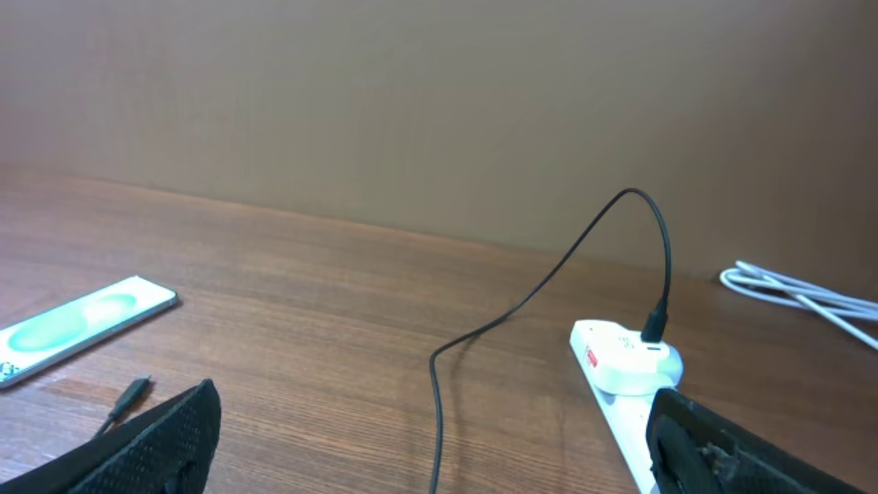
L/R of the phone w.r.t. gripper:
left
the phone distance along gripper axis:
8.6 inches
